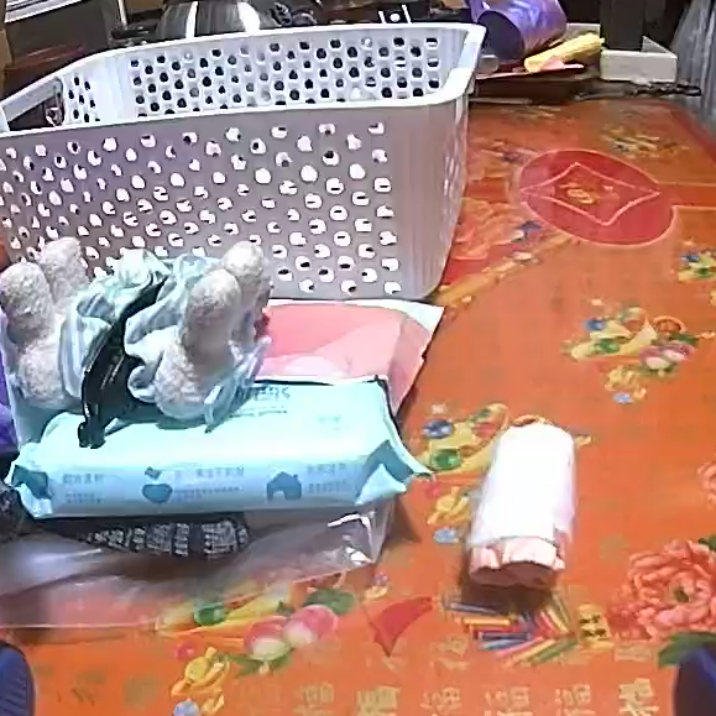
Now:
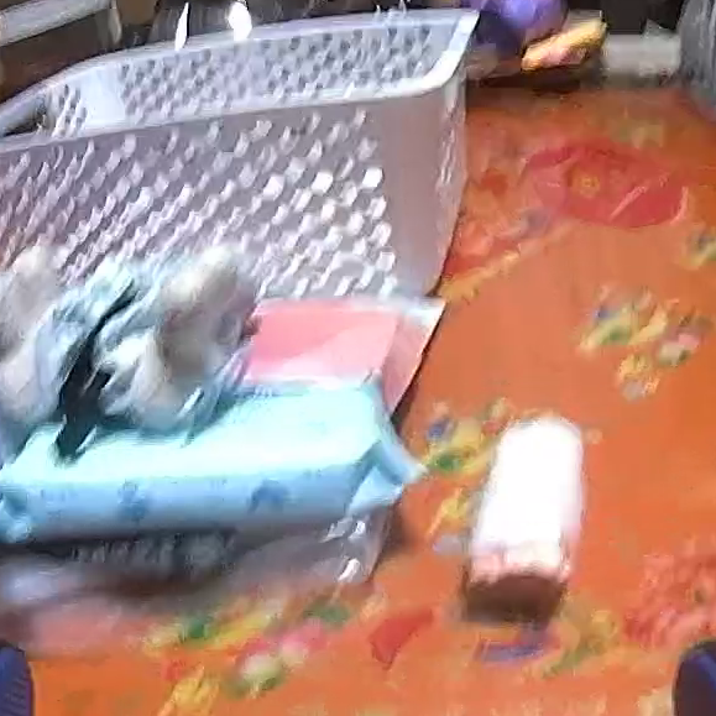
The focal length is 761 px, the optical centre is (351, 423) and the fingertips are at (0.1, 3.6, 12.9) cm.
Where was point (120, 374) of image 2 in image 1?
[144, 366]
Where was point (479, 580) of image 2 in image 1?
[477, 573]
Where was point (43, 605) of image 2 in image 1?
[62, 583]
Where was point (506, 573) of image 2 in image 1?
[503, 566]
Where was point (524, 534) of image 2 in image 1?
[520, 531]
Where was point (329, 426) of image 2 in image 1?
[341, 422]
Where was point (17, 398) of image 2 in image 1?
[40, 384]
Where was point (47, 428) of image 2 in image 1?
[69, 414]
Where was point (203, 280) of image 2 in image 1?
[232, 281]
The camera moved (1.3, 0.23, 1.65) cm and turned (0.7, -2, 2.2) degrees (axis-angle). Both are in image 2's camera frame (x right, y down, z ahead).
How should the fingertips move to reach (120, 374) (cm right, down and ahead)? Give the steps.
Same point in image 1: (144, 366)
Lens distortion: small
Corrected for the turn = (144, 366) rotated by (-0.7, 2, -2.2) degrees = (171, 383)
Parallax in x = 171 - 120 = 51 px
Pixels from centre = 171 - 351 = -180 px
Depth = (focal length · move right - pixels from centre · move ahead) / parallax = (761 · 1.3 - (-180) · 1.65) / 51 = (989.3 - (-297)) / 51 = 1286.3 / 51 = 25.2 cm
Right of the camera ≈ -8.0 cm
Down from the camera ≈ -1.7 cm
Offset = (right, down, depth) - fingertips = (-8.0, -1.7, 25.2) - (0.1, 3.6, 12.9) = (-8.1, -5.3, 12.3) cm
Between the fingers? no
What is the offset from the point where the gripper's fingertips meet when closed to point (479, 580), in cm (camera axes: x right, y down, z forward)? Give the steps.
Same point in image 1: (477, 573)
Lens distortion: small
Corrected for the turn = (477, 573) rotated by (-0.7, 2, -2.2) degrees = (511, 578)
Parallax in x = 511 - 479 = 32 px
Pixels from centre = 511 - 351 = 160 px
Depth = (focal length · move right - pixels from centre · move ahead) / parallax = (761 · 1.3 - 160 · 1.65) / 32 = (989.3 - 264) / 32 = 725.3 / 32 = 22.7 cm
Right of the camera = (x - centre x) · depth / focal length = (479 - 351) · 22.7 / 761 = 3.8 cm
Down from the camera = (y - centre y) · depth / focal length = (580 - 423) · 22.7 / 761 = 4.7 cm
Offset = (right, down, depth) - fingertips = (3.8, 4.7, 22.7) - (0.1, 3.6, 12.9) = (3.7, 1.1, 9.8) cm
Between the fingers? no
